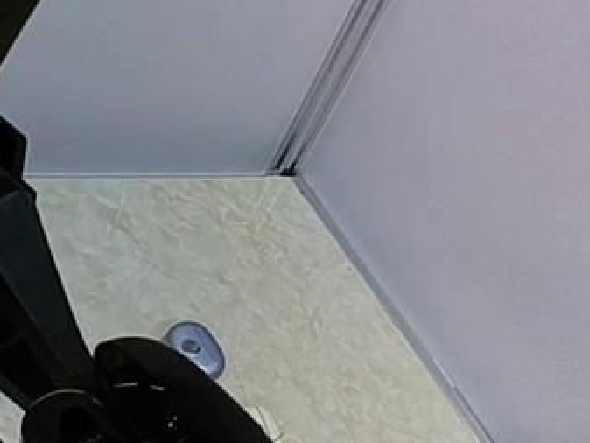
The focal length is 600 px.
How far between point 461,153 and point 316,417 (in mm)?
336

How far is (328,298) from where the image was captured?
697 mm

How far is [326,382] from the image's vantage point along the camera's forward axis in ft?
1.958

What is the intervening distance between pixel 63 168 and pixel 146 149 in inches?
4.36

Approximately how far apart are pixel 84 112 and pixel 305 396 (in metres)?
0.399

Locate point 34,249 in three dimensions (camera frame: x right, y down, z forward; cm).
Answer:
(-6.4, 0.8, 13.8)

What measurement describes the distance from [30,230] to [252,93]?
663mm

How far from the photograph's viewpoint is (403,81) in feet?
2.415

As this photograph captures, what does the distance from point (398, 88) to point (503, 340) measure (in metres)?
0.333

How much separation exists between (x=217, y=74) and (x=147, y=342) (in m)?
0.634

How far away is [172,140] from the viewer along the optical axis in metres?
0.760

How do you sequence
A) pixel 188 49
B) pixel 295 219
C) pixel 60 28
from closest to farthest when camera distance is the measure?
pixel 60 28, pixel 188 49, pixel 295 219

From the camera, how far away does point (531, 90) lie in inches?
23.65

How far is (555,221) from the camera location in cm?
59.1

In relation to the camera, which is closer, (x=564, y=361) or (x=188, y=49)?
(x=564, y=361)

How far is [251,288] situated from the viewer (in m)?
0.652

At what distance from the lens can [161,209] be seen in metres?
0.681

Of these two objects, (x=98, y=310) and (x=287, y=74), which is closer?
(x=98, y=310)

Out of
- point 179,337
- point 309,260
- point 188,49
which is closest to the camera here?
point 179,337

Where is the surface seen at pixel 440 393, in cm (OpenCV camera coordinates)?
(17.0, 19.6, 65.9)

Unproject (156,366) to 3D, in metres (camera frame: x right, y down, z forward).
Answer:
(-0.028, 0.031, 0.121)

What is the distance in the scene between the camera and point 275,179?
834 millimetres

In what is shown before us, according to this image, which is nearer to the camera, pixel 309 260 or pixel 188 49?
pixel 188 49
